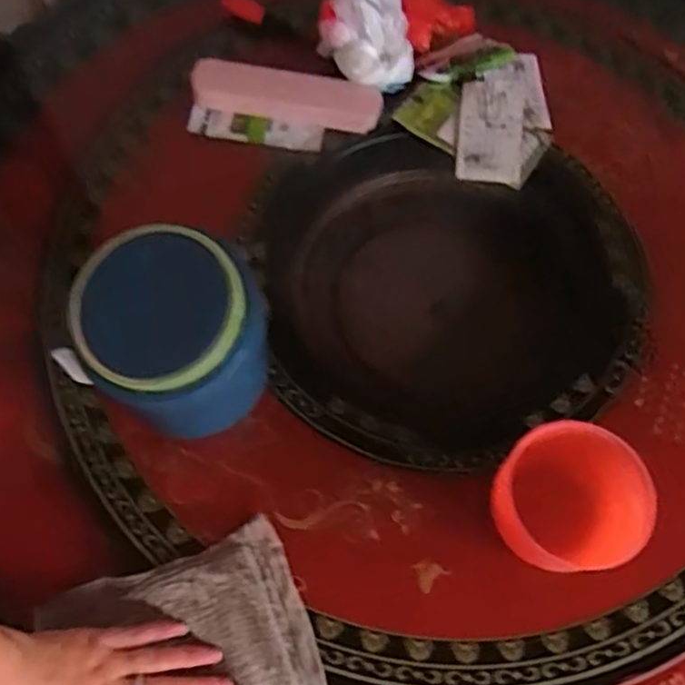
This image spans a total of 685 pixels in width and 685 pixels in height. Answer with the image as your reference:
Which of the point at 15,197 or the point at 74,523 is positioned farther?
the point at 15,197

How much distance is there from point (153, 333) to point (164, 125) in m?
0.273

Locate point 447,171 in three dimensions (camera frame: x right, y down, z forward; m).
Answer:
(0.110, -0.180, 0.738)

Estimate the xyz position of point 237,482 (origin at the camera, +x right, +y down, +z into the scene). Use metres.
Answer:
(-0.088, 0.118, 0.579)

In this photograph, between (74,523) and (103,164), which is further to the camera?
(103,164)

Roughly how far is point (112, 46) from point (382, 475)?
1.788 feet

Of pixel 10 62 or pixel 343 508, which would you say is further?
pixel 10 62

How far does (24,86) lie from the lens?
2.537 feet

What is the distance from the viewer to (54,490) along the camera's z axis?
625 millimetres

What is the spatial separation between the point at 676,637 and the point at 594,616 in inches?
2.61

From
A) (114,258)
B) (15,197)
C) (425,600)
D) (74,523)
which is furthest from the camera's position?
(15,197)

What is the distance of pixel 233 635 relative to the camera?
1.737ft

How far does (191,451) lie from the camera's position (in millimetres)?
585

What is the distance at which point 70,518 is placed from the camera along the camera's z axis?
620 mm

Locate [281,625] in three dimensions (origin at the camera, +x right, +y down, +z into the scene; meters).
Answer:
(-0.048, 0.219, 0.533)

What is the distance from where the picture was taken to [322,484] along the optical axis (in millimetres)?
586

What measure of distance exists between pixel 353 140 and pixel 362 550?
16.28 inches

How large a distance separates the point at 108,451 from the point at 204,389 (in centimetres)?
16.2

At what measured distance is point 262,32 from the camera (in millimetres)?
765

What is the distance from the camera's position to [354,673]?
1.750 ft

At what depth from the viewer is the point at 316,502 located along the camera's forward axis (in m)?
0.580

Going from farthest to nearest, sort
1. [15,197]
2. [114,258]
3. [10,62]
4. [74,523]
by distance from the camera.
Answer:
[10,62] > [15,197] > [74,523] > [114,258]

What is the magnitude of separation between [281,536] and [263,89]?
0.442m
